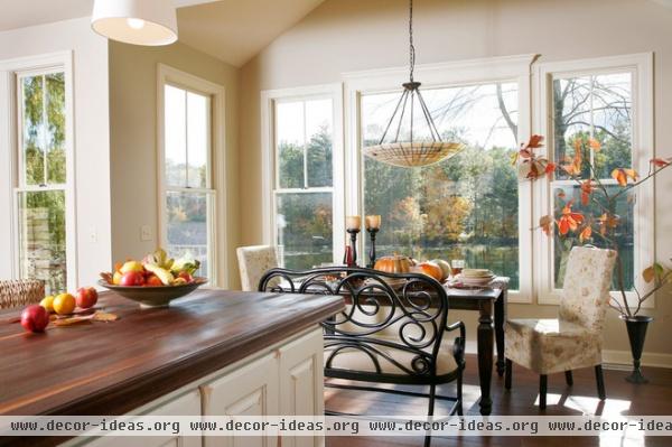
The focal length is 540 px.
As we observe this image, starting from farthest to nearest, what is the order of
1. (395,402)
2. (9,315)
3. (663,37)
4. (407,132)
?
(407,132) → (663,37) → (395,402) → (9,315)

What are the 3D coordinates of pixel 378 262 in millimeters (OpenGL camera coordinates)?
(264, -246, -3404)

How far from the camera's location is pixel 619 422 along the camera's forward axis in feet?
9.89

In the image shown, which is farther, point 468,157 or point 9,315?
point 468,157

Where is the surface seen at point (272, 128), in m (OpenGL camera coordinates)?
(-0.61, 0.92, -5.25)

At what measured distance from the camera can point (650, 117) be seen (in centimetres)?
404

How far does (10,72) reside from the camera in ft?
13.9

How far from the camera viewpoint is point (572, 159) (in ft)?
14.0

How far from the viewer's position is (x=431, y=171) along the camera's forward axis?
15.5 feet

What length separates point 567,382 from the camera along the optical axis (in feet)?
12.0

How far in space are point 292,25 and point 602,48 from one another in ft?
8.74

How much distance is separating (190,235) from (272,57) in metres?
1.88

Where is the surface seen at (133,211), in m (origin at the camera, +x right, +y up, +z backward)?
(-1.48, 0.09, -3.98)

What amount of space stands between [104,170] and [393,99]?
8.19 feet

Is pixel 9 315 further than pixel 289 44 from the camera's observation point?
No

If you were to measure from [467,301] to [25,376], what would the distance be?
2410mm

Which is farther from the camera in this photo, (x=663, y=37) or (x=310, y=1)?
(x=310, y=1)

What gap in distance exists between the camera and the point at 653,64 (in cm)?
403

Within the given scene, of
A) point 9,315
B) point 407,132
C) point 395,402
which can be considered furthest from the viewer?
point 407,132

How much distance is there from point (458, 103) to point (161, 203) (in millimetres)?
2595

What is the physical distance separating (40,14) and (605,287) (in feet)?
13.8

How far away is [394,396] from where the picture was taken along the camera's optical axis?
3504mm

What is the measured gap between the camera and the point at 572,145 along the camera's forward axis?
4316 millimetres
